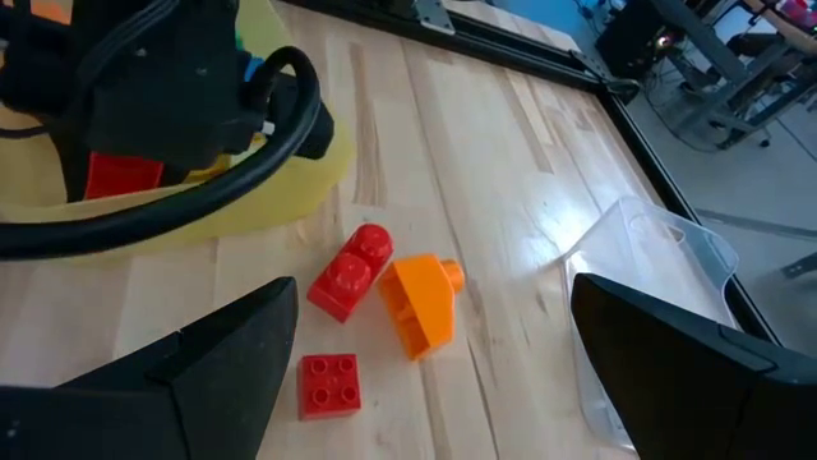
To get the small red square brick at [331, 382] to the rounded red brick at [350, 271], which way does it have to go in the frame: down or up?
Up
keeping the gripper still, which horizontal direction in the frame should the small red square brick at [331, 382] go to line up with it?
Right
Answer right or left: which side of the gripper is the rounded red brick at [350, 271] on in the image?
Left
